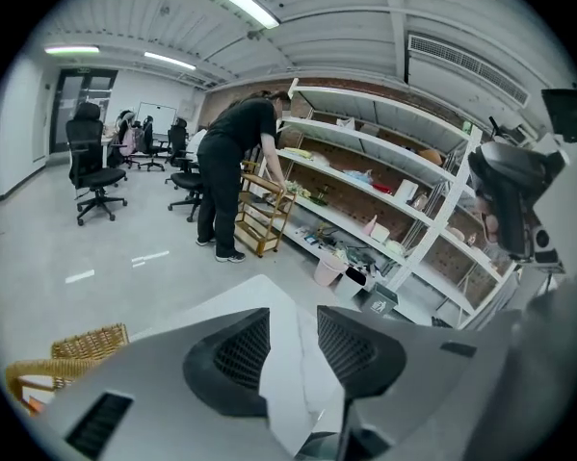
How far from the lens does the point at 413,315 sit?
1071 millimetres

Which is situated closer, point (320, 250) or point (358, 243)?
point (320, 250)

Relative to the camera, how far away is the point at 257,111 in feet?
2.542

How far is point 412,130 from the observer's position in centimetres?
108.1

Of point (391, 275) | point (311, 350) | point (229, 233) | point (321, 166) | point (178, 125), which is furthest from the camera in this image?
point (178, 125)

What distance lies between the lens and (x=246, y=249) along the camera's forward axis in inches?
57.56

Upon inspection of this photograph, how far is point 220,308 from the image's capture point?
0.428 metres

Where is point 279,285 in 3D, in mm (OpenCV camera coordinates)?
(-77, 473, 1202)

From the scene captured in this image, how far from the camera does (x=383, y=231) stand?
3.901 ft

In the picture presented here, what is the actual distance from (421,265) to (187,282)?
210.4 cm

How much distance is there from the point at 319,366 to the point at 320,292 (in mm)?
976

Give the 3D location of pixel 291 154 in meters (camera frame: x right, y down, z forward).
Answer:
(0.028, -0.855, 1.529)

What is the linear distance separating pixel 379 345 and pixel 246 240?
5.357 ft

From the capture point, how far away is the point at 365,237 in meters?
1.258

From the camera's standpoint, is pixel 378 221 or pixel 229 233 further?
pixel 378 221

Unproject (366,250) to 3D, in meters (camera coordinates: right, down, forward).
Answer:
(1.043, 0.268, 1.787)

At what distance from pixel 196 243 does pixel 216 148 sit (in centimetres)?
87.3

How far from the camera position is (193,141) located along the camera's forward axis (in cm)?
199.2

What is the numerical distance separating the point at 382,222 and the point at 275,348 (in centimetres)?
186.7

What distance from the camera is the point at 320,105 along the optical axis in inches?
62.50

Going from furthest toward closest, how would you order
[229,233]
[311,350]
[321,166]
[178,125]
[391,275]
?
1. [178,125]
2. [391,275]
3. [321,166]
4. [229,233]
5. [311,350]

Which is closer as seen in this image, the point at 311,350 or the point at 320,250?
the point at 311,350

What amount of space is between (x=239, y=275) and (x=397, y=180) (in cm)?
201.8
